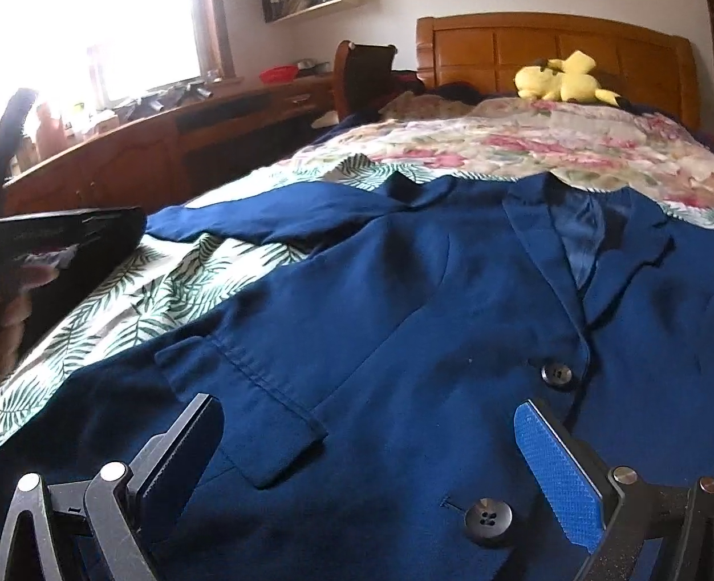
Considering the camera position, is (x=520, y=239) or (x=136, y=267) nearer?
(x=520, y=239)

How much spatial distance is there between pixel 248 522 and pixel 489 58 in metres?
1.868

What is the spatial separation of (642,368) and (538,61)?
165.2cm

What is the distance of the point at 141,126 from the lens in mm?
936

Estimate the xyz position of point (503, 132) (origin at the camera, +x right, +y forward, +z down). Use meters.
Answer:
(0.428, 0.895, -0.467)

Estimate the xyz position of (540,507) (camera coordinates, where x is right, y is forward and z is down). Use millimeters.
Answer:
(72, 106, 86)

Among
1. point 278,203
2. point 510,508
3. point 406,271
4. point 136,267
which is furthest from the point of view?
point 278,203

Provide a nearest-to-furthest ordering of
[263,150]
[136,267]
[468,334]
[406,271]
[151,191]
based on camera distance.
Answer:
[468,334] → [406,271] → [136,267] → [151,191] → [263,150]

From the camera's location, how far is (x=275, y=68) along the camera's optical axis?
160.8 cm

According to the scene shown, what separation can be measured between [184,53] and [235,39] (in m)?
0.303

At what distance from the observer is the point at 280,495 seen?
0.130 metres

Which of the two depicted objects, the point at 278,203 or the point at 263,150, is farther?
the point at 263,150

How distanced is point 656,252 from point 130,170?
51.59 inches

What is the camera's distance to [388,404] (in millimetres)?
172

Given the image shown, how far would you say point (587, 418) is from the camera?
14.3cm

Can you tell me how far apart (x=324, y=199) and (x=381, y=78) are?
1232 mm

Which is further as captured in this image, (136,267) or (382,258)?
(136,267)

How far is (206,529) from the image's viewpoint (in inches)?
4.39

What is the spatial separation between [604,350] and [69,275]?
536mm

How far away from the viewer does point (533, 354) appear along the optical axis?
18.7 centimetres

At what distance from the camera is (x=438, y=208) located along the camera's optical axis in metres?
0.382

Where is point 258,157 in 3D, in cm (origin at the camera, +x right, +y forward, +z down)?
(-43.1, 140.6, -57.4)

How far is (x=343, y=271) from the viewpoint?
28.4 cm
